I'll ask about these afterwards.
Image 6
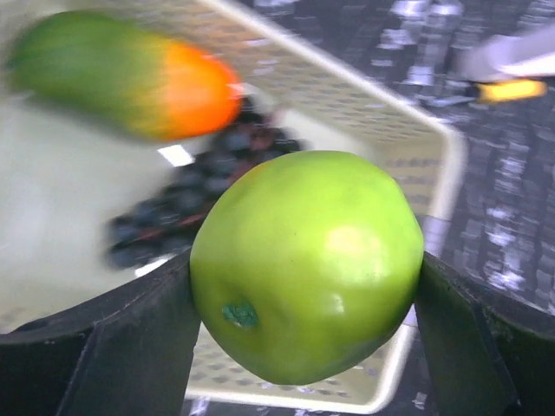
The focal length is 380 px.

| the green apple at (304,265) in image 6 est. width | 7.8 cm |
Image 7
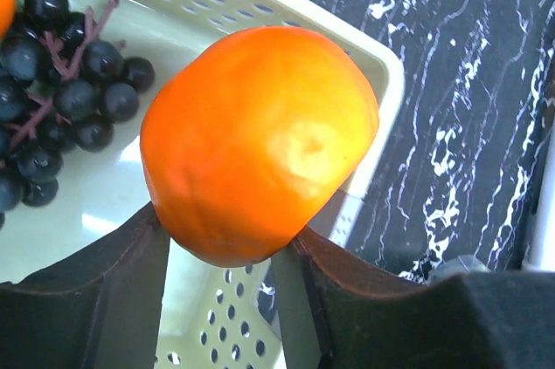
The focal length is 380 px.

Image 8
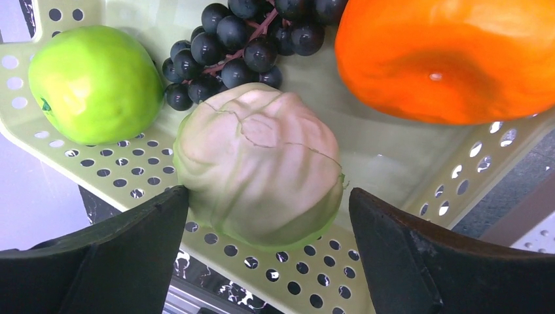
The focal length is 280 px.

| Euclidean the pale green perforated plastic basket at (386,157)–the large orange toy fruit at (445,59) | 9.0 cm |
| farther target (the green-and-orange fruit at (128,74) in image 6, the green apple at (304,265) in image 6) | The green-and-orange fruit |
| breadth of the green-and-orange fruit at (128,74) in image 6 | 6.0 cm |
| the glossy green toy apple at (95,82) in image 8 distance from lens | 16.6 cm |
